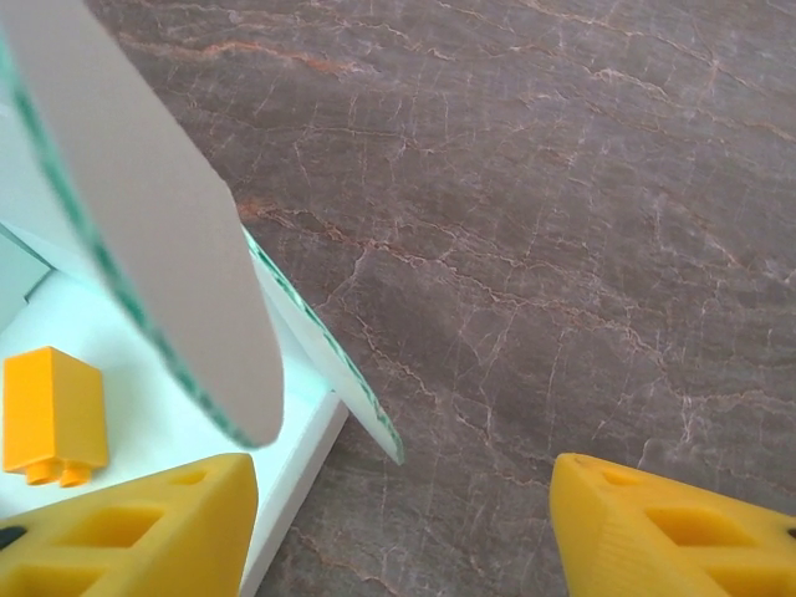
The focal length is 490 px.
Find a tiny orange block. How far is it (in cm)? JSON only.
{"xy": [54, 404], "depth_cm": 15.7}
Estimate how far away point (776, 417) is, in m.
0.189
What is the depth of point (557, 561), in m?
0.168
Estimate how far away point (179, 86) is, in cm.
26.0
